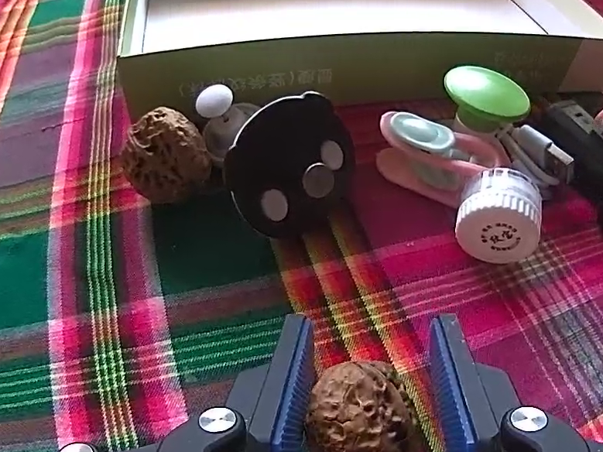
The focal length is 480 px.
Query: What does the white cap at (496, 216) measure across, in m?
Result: 0.026 meters
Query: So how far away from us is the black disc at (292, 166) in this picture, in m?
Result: 0.142 meters
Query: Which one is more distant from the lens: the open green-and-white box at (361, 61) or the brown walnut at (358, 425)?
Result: the open green-and-white box
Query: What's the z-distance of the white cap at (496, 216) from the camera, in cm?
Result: 13.7 centimeters
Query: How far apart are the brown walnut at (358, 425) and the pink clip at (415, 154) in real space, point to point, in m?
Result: 0.090 meters
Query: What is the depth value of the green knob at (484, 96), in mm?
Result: 160 millimeters
